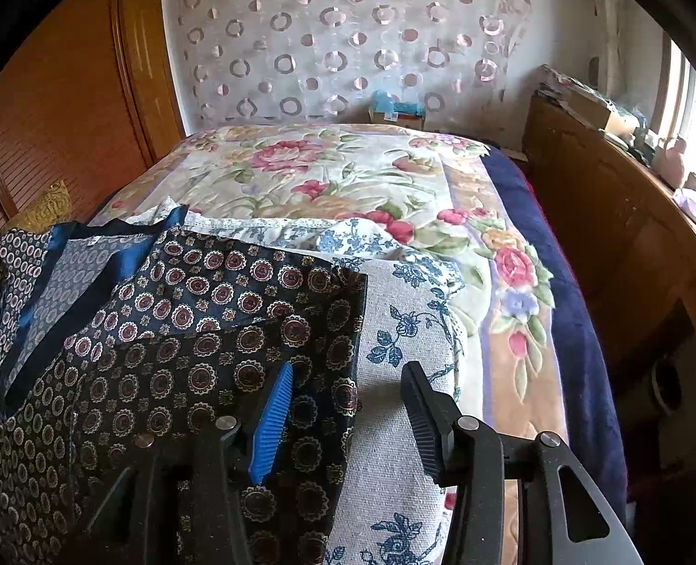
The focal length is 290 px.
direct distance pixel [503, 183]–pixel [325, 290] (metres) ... 0.870
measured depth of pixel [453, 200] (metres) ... 0.698
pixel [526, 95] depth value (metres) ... 1.224
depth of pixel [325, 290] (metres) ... 0.155
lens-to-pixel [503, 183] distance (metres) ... 0.786
